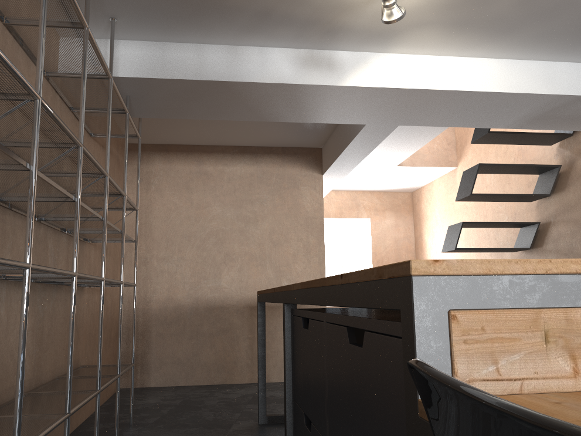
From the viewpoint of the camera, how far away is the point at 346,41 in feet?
10.9

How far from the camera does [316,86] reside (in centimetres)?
342

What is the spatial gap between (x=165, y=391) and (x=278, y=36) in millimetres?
3550

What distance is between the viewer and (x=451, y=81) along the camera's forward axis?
3.53 metres

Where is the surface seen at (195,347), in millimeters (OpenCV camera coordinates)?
(-992, 1347, 5437)

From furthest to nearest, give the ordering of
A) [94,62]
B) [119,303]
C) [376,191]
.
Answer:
[376,191]
[119,303]
[94,62]

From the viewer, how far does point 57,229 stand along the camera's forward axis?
3.15 m

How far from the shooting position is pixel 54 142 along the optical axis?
2.29 m

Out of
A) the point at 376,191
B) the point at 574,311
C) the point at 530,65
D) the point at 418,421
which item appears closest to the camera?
the point at 418,421

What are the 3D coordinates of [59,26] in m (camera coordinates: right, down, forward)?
(-1.06, -0.88, 2.39)

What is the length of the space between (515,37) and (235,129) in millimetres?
2797

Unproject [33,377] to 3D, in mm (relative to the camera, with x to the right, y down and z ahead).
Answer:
(-1376, 851, 2790)

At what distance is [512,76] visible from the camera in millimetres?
3599

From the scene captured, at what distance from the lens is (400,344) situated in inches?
35.8

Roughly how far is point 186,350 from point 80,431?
1.91m

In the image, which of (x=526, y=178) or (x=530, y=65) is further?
(x=526, y=178)

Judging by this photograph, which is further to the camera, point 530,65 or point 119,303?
point 530,65

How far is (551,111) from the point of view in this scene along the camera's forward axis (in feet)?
13.0

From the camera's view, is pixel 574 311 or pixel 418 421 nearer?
pixel 418 421

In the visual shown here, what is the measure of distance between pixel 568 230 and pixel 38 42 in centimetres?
460

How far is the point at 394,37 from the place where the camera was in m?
3.28

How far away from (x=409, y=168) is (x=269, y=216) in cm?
229

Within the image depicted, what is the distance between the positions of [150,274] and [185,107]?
2.35 meters
